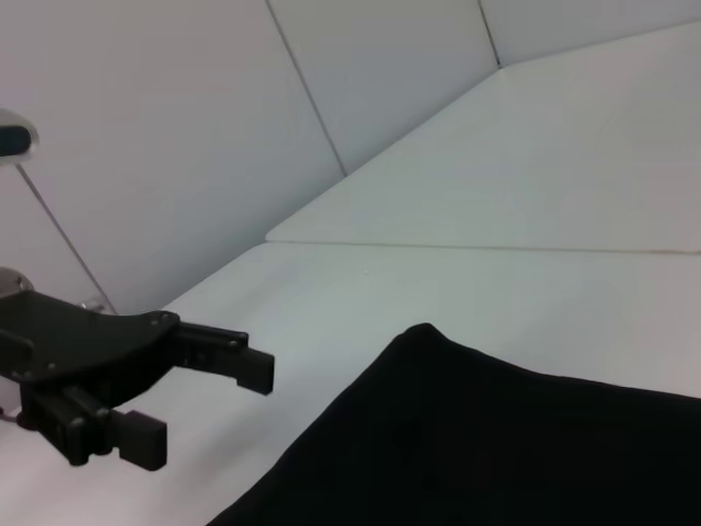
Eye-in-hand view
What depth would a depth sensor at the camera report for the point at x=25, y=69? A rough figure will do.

718 millimeters

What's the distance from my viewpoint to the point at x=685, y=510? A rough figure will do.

273 millimeters

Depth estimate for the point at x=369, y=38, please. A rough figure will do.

1002 millimeters

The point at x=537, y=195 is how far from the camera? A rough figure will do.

624 millimeters

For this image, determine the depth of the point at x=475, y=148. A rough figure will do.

841 millimeters

